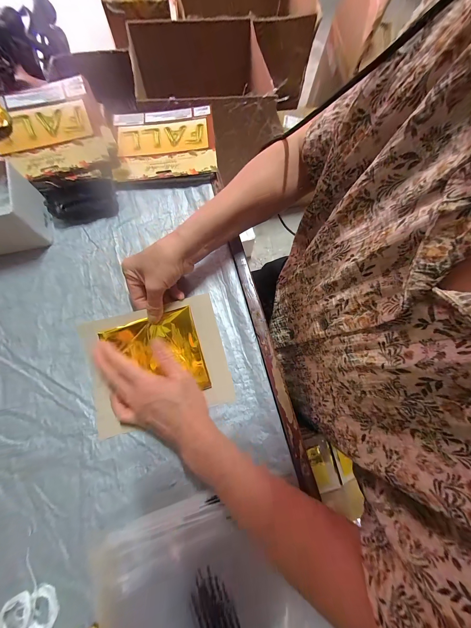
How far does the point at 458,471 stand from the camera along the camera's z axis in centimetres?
15.6

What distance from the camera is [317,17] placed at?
0.91m

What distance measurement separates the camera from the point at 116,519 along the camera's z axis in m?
0.28

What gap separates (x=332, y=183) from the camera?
0.874 ft

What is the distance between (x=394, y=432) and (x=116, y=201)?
51.6 centimetres

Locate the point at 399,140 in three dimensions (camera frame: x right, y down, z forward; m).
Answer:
(0.131, -0.138, 0.177)

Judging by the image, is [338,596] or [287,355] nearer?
[338,596]

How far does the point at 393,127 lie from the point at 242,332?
0.28 m

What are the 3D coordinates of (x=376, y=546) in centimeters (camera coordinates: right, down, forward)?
(12.8, 21.2, 20.1)

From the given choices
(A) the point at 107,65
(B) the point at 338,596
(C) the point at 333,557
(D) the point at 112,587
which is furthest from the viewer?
(A) the point at 107,65

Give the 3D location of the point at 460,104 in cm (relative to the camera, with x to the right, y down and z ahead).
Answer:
(15.3, -14.2, 15.1)

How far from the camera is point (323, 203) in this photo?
299mm

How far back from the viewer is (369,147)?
22.2cm

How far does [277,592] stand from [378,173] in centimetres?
47.4

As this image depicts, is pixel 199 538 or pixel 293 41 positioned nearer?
pixel 199 538

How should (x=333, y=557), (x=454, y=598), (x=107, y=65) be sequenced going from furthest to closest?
(x=107, y=65)
(x=333, y=557)
(x=454, y=598)

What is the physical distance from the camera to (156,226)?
0.39 metres

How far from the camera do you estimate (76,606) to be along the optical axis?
0.26 meters

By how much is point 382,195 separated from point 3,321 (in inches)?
20.51

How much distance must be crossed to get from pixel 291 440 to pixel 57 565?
327 mm

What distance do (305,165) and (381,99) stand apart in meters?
0.10

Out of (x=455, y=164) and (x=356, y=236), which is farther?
(x=356, y=236)

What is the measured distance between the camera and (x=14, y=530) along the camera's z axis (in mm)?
278
